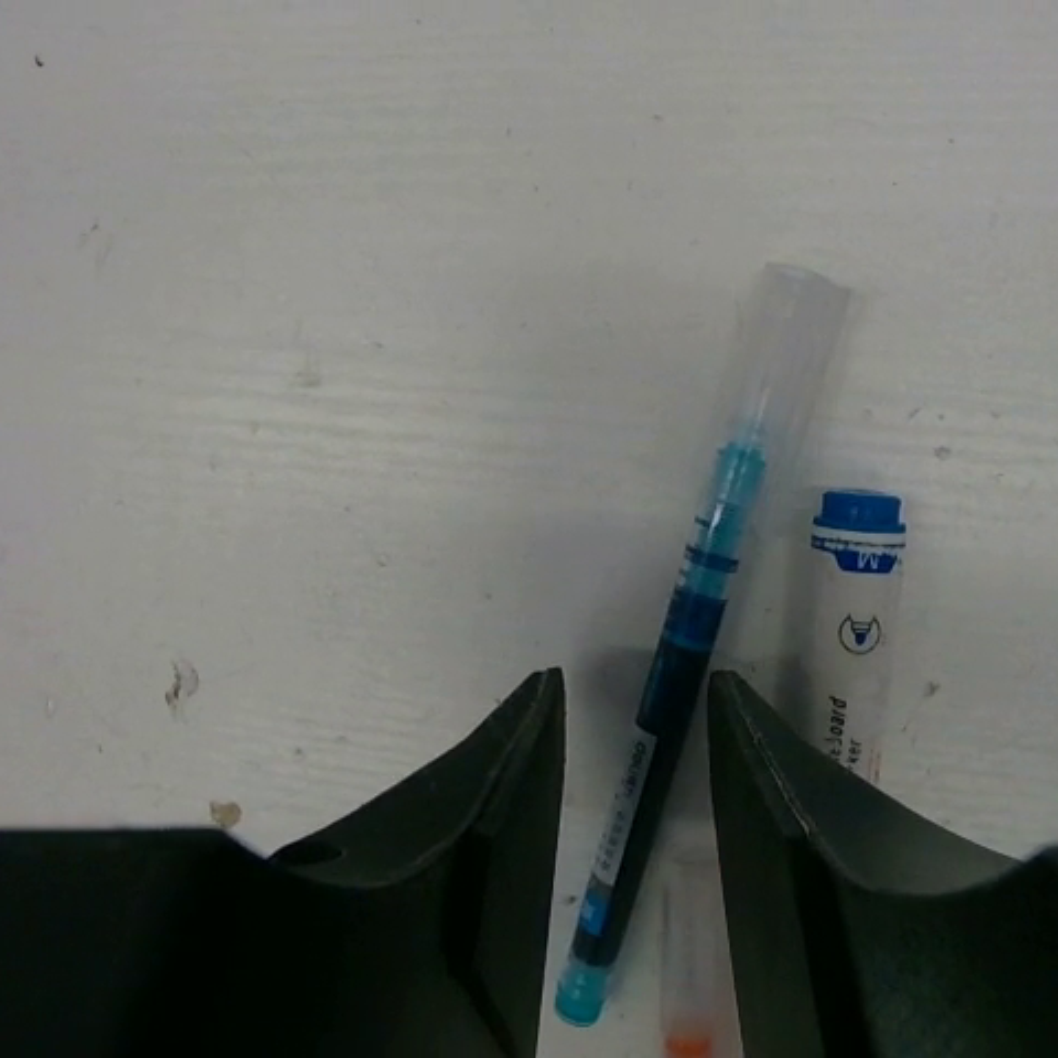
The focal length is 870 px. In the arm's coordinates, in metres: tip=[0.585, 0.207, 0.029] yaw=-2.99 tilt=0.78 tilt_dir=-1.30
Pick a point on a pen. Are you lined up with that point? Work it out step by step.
Pen: pixel (792, 325)
Spot straight below the gripper: (639, 636)
Offset right in the picture ≈ 0.027 m
Offset up in the picture ≈ 0.056 m
Picture right, in the arm's axes = (cos(yaw), sin(yaw)) = (cos(-2.99), sin(-2.99)) = (-0.989, -0.151)
Picture up, in the arm's axes = (-sin(yaw), cos(yaw)) = (0.151, -0.989)
Move = offset right × picture right + offset up × picture up = 0.027 × (-0.989, -0.151) + 0.056 × (0.151, -0.989) = (-0.018, -0.059) m
Target = tip + move = (0.585, 0.207) + (-0.018, -0.059) = (0.567, 0.148) m
Distance to move = √((-0.018)² + (-0.059)²) = 0.062 m
Lined up (within 0.02 m)? 0.062 ≥ 0.02, so no
